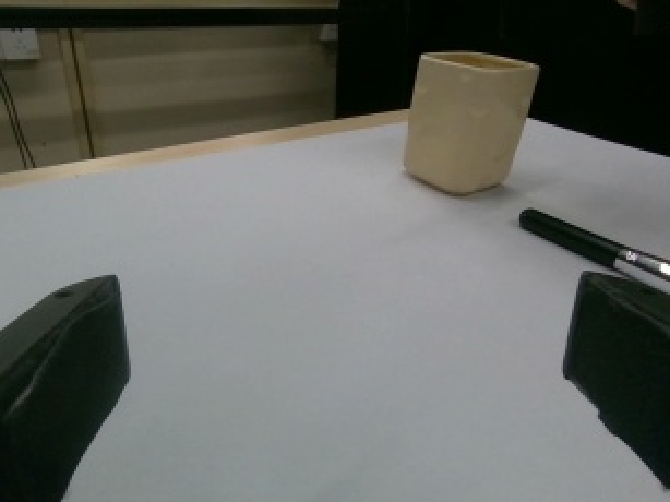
Moving sideways at a steady speed, the cup would exit the picture slowest by heading which way, left or right? Return JSON. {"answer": "left"}
Suppose a fan blew on the cup from the side that faces the centre of the picture. Which way would it get pushed, right or left? Return JSON. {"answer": "right"}
